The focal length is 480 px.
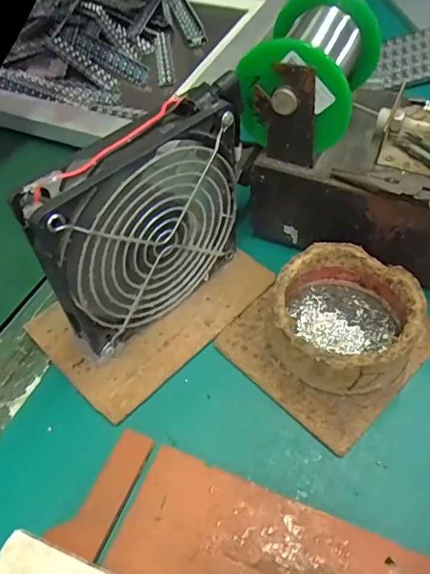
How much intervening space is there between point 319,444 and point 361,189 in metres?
0.15

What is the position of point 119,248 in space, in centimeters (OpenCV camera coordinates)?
(-4.9, -2.0, 24.2)

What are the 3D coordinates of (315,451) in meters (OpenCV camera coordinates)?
(0.054, 0.089, 0.259)

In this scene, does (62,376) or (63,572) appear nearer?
(63,572)

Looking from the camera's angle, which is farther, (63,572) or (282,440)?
(282,440)

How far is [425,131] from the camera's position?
0.30m

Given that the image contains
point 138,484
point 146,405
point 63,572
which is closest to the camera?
point 63,572

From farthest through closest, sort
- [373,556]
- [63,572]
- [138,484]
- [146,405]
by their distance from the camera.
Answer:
[146,405]
[138,484]
[373,556]
[63,572]

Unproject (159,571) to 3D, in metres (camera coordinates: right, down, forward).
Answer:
(-0.025, 0.130, 0.219)

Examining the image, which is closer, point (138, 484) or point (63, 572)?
point (63, 572)

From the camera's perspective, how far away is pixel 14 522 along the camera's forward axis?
24.1cm

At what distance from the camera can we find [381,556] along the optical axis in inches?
8.69

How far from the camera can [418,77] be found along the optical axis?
0.46 m

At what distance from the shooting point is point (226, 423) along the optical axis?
271 millimetres

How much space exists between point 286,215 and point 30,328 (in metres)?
0.19

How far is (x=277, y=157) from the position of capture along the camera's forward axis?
0.30m

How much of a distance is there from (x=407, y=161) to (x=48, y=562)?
0.28m

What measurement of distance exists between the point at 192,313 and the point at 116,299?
6.2 cm

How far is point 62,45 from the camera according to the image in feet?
1.72

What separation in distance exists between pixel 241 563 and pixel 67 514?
89 mm

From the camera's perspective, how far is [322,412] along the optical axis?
0.880 ft

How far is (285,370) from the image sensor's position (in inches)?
11.16

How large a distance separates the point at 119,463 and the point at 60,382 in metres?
0.07
